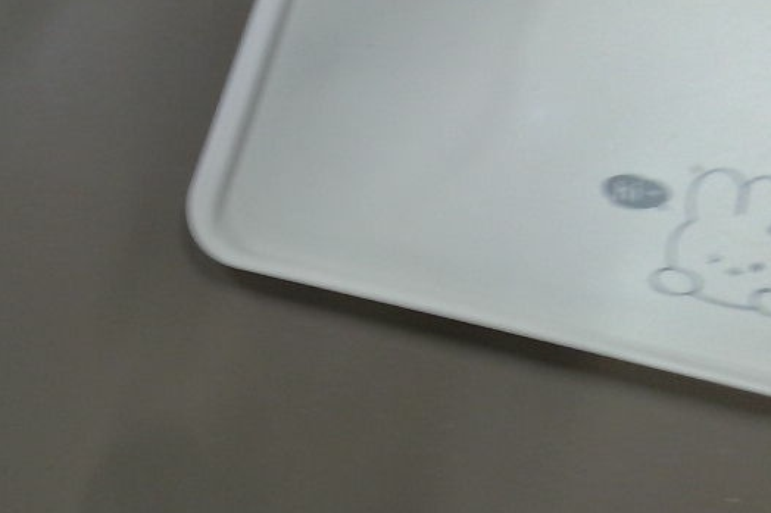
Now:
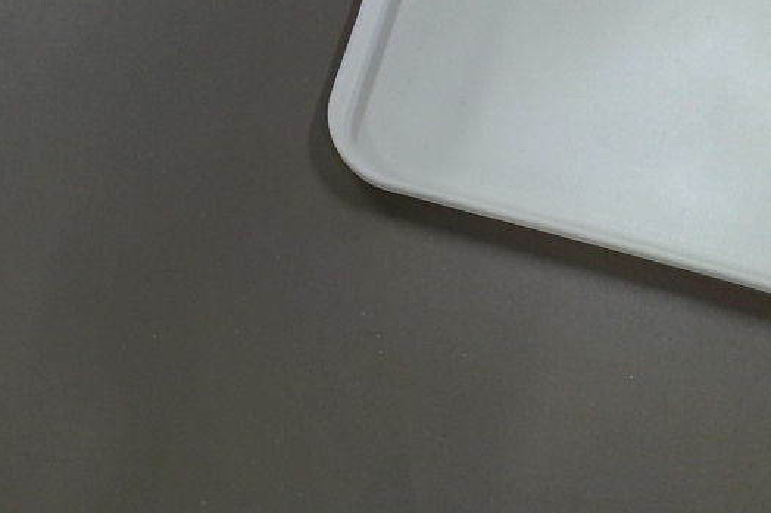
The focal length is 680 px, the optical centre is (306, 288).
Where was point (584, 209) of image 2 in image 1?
[413, 277]
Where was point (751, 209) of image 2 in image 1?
[563, 270]
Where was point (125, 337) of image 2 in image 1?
[26, 406]
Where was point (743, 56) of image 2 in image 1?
[563, 126]
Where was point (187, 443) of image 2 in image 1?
[74, 496]
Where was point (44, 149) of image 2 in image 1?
out of view
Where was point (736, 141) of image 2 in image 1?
[552, 207]
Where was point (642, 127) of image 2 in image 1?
[467, 199]
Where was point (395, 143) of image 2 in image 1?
[251, 225]
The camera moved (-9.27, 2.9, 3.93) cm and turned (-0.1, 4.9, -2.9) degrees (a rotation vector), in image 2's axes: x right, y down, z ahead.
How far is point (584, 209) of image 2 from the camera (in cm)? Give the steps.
Same point in image 1: (413, 277)
Lens distortion: small
Without the rotation = (413, 277) rotated by (0.1, -4.9, 2.9) degrees = (355, 280)
Parallax in x = 355 - 584 = -229 px
Pixels from centre = 355 - 306 = 49 px
Depth = (focal length · move right - pixels from centre · move ahead) / parallax = (680 · (-9.27) - 49 · 3.93) / (-229) = (-6303.6 - 192.57) / (-229) = -6496.17 / (-229) = 28.4 cm
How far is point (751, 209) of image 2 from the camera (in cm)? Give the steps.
Same point in image 1: (563, 270)
Lens distortion: small
Without the rotation = (563, 270) rotated by (0.1, -4.9, 2.9) degrees = (499, 281)
Parallax in x = 499 - 751 = -252 px
Pixels from centre = 499 - 306 = 193 px
Depth = (focal length · move right - pixels from centre · move ahead) / parallax = (680 · (-9.27) - 193 · 3.93) / (-252) = (-6303.6 - 758.49) / (-252) = -7062.09 / (-252) = 28.0 cm
